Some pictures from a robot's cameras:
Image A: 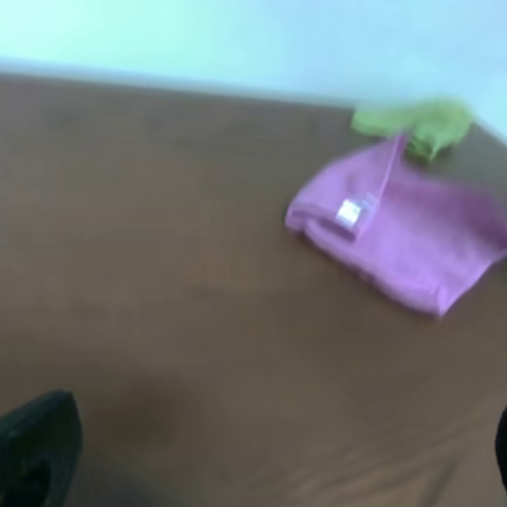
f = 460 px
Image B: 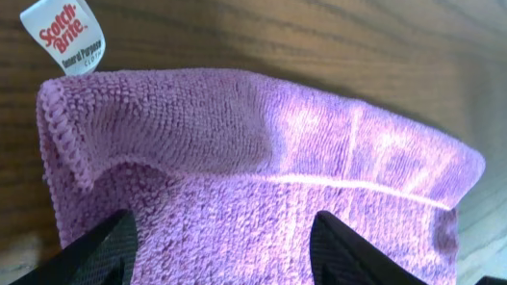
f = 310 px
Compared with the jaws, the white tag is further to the left in the image.
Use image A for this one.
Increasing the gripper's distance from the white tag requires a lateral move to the left.
